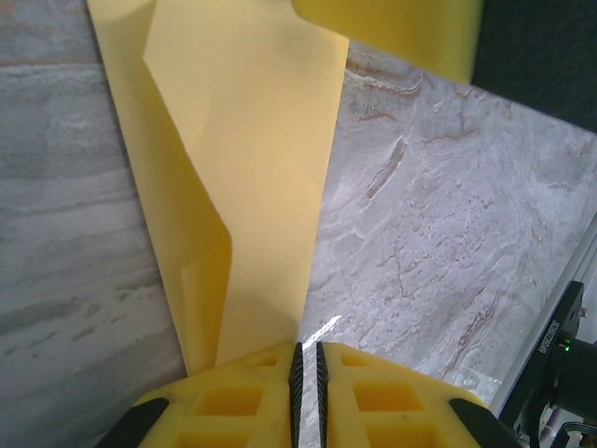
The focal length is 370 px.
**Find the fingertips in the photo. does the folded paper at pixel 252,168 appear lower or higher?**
higher

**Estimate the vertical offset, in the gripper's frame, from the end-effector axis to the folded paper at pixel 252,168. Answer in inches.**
up: 1.9 inches

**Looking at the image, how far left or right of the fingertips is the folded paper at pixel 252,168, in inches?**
left: 0.5 inches

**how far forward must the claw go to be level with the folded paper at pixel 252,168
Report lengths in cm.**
0.6 centimetres

